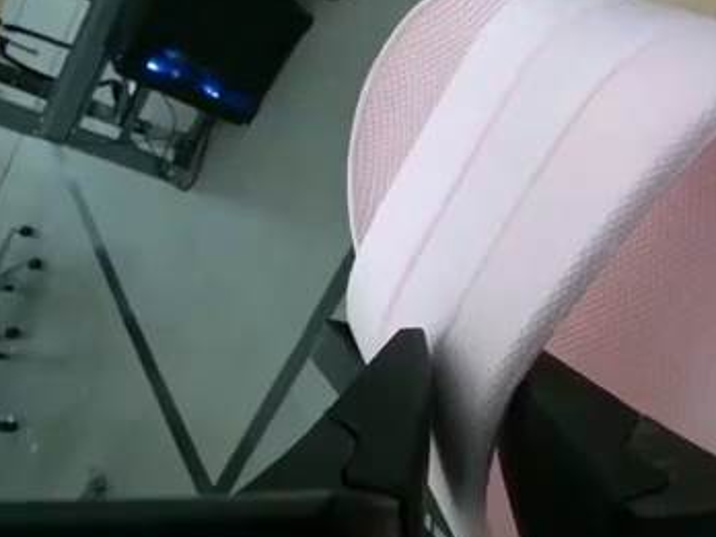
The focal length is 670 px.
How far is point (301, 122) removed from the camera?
83.21 inches

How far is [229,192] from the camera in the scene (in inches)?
92.47

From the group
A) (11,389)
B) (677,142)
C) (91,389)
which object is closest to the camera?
(677,142)

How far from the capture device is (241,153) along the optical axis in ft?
7.704

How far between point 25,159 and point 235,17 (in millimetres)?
2657

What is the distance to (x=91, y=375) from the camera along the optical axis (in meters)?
2.833

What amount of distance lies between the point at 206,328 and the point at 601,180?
225.4 centimetres

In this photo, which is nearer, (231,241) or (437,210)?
(437,210)

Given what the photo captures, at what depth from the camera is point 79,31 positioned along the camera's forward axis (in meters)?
2.160

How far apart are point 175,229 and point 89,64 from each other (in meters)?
0.673

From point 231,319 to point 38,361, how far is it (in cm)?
160.0

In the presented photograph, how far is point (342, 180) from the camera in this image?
1899mm

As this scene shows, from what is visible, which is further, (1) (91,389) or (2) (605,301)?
(1) (91,389)

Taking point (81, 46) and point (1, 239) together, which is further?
point (1, 239)

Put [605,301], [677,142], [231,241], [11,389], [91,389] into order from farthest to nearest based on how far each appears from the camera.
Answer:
[11,389] → [91,389] → [231,241] → [605,301] → [677,142]

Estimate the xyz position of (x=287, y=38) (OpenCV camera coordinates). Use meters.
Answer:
(-0.238, -0.775, 2.219)

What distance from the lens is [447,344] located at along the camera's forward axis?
102 mm

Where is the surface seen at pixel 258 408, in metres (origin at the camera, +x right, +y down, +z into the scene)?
(-0.285, 0.401, 1.957)

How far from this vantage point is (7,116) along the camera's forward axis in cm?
221.7

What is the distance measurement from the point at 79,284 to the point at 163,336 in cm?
91.5

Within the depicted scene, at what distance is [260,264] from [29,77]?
1137 mm

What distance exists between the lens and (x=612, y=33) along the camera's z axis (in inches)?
3.82

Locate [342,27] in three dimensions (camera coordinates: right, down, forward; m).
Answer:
(-0.048, -0.755, 2.060)
